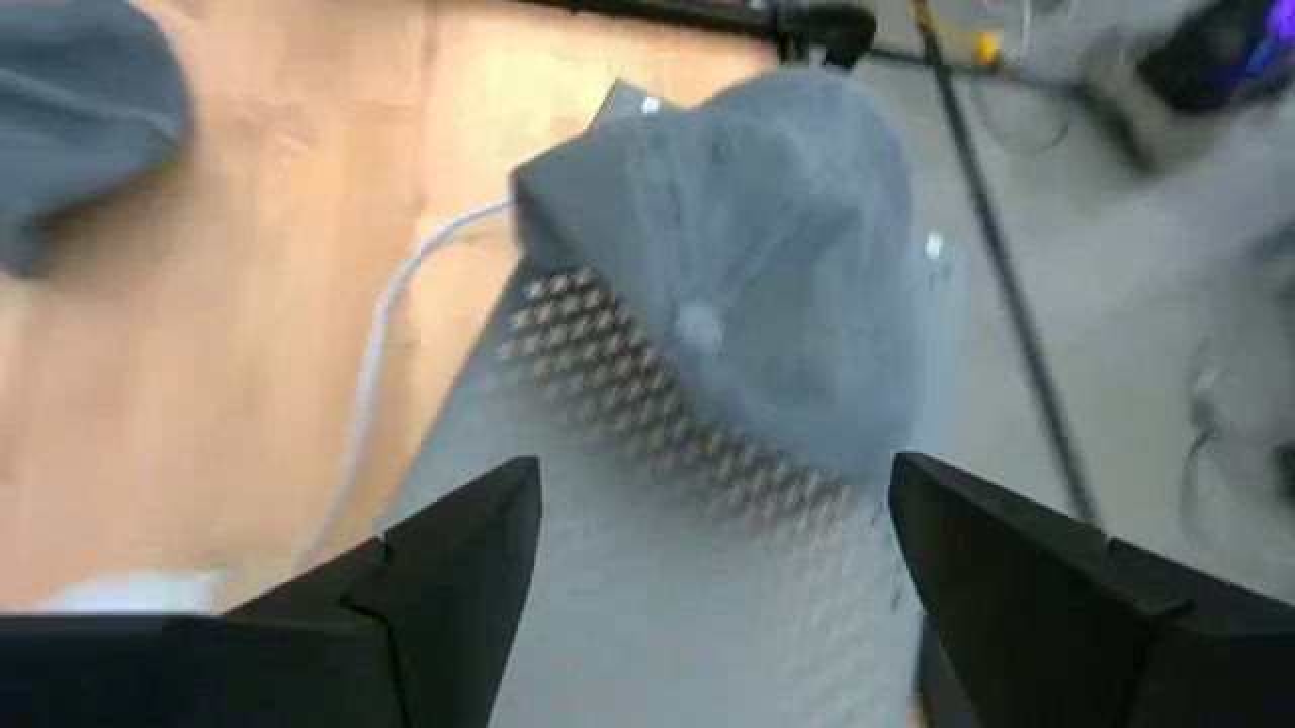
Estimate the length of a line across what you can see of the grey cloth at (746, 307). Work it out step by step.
True span ~ 11.3 cm
Edge pixels: (686, 111), (792, 453)
Apparent span = sqrt((792 - 686)**2 + (453 - 111)**2) = 358 px
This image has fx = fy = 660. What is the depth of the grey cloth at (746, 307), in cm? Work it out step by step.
Distance from the camera = focal length * true span / apparent span = 660 * 11.3 / 358 = 20.8 cm
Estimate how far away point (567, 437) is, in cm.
25.8
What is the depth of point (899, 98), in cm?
205.8
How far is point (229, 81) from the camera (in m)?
0.430
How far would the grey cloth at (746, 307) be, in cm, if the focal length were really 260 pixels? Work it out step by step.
Distance from the camera = focal length * true span / apparent span = 260 * 11.3 / 358 = 8.2 cm
